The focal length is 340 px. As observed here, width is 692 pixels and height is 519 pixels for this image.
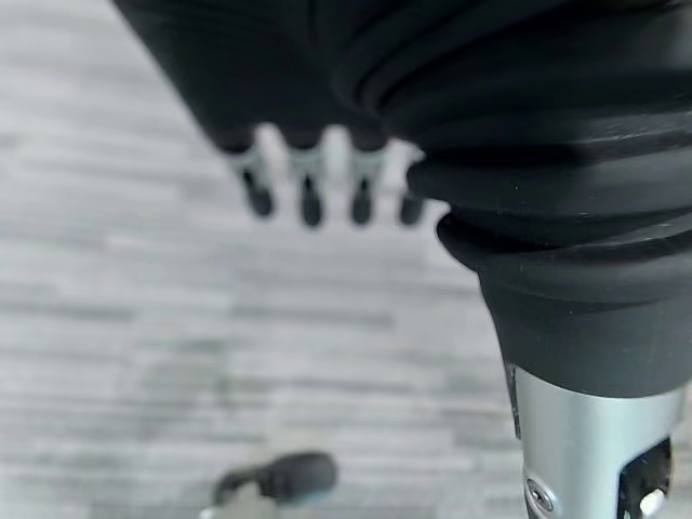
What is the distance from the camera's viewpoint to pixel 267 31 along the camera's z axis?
72mm

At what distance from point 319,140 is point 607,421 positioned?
0.415 ft

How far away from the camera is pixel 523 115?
60 mm

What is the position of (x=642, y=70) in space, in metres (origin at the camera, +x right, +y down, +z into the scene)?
(0.044, -0.031, 0.051)

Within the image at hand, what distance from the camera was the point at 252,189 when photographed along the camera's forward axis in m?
0.180

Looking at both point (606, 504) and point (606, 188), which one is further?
point (606, 504)

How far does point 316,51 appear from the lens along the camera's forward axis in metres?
0.074

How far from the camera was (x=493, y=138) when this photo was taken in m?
0.067

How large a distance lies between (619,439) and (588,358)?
0.029 m

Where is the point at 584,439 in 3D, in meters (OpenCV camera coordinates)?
(0.066, 0.046, 0.097)

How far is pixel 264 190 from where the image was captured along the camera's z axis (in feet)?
0.600

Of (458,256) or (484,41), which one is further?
(458,256)

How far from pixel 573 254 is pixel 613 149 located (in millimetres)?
21

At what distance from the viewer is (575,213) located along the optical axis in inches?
2.43

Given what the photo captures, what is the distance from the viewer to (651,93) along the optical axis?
0.053 m

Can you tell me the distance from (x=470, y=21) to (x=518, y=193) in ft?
0.099

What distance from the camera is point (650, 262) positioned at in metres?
0.066

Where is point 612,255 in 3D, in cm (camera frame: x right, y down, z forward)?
(5.2, -0.5, 6.8)

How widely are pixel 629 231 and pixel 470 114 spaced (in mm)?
39
